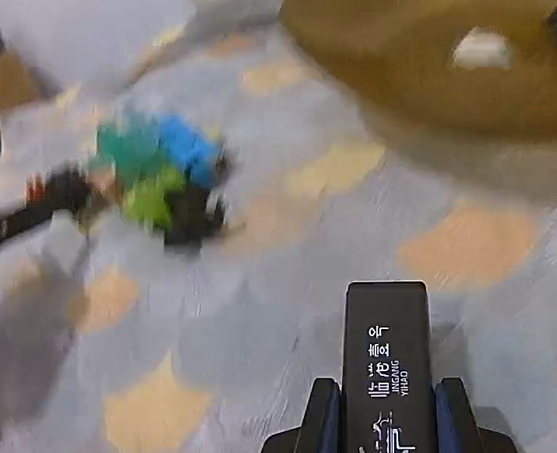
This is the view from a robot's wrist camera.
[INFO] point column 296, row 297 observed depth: 19.5 centimeters
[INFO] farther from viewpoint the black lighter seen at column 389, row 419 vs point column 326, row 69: point column 326, row 69
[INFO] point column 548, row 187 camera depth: 17.9 centimeters
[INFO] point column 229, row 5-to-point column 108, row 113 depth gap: 6.7 centimeters
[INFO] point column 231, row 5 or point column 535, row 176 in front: point column 535, row 176
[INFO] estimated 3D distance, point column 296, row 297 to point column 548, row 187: 11.6 centimeters
